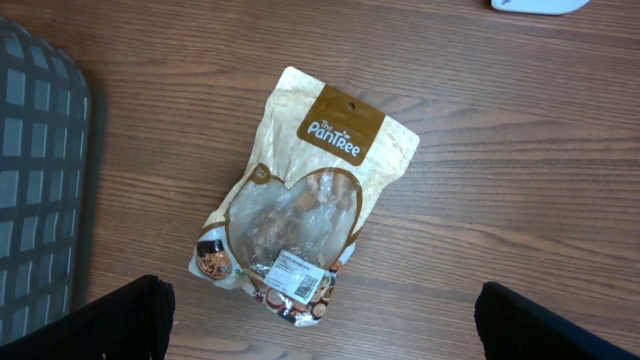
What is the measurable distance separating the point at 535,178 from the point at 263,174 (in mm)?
279

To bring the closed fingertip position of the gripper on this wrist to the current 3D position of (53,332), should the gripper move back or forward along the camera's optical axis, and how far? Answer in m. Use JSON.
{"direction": "back", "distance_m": 0.034}

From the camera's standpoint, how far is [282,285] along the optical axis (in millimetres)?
310

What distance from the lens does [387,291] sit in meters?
0.34

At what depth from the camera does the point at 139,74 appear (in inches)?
13.53

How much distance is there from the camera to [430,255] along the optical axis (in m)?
0.34

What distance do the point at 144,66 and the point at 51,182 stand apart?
5.92 inches

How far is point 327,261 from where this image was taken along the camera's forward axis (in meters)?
0.32

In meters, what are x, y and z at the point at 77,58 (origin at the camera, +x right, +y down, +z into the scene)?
(-0.262, -0.132, 0.346)

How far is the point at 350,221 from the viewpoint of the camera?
33.0 centimetres

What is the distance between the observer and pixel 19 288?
0.24 m

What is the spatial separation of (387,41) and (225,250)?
0.27 meters

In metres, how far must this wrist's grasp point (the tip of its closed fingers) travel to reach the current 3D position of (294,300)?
0.24

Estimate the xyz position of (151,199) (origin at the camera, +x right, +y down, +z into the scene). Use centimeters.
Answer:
(-18.2, 2.0, 34.6)

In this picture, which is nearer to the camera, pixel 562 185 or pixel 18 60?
pixel 18 60

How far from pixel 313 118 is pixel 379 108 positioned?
0.07 metres

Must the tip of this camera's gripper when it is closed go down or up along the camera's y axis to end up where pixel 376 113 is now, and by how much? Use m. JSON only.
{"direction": "up", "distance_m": 0.102}

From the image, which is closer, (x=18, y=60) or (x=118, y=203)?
(x=18, y=60)

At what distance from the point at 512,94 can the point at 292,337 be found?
0.34 meters

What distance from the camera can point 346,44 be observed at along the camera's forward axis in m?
0.34

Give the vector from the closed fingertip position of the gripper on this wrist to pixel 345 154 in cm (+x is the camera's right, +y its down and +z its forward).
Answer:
(2.4, -5.9, 21.1)

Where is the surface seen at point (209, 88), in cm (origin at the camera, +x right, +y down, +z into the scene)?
(-11.8, -9.7, 34.1)

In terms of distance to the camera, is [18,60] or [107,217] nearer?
[18,60]

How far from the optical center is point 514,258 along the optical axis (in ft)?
1.10

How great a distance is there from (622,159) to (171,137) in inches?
18.49
